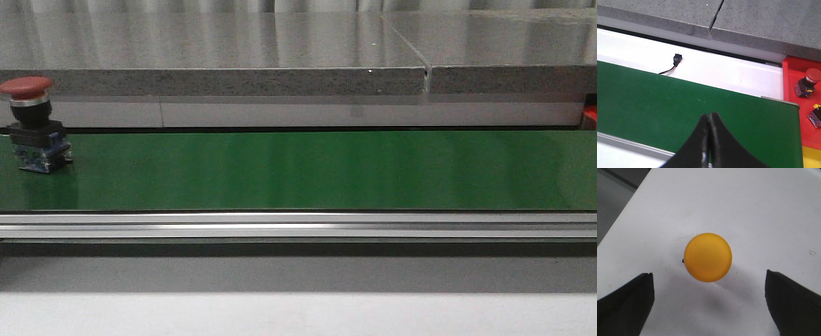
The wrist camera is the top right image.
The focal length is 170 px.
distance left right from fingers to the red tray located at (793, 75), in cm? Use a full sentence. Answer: The lateral shift required before the jaws line up with the red tray located at (793, 75) is 23.5 cm right.
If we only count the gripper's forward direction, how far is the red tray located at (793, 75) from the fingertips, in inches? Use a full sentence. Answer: Along the tool axis, the red tray located at (793, 75) sits beyond the tool tip by 14.5 in.
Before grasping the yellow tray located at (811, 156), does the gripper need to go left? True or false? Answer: false
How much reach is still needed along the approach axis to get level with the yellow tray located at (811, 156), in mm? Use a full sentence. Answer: Looking down the gripper's axis, the fingertips are behind the yellow tray located at (811, 156) by 175 mm.
